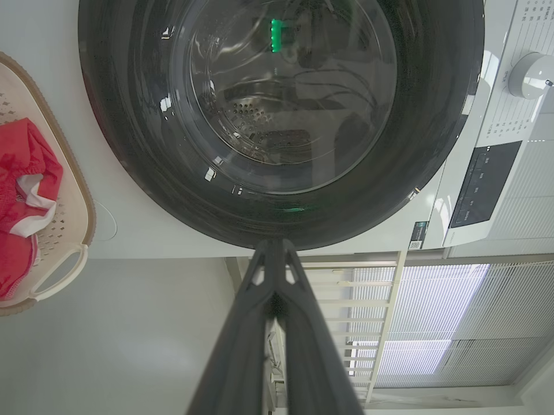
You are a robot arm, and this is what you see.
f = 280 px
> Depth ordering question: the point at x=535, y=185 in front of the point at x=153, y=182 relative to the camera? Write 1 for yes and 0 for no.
0
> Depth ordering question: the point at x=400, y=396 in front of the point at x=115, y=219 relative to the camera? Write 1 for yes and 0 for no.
0
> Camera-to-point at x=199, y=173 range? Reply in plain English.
The point at x=199, y=173 sits about 0.424 metres away.
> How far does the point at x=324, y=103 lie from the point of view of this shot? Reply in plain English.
The depth is 0.398 metres.
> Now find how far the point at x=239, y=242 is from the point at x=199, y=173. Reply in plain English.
The distance is about 0.123 metres.
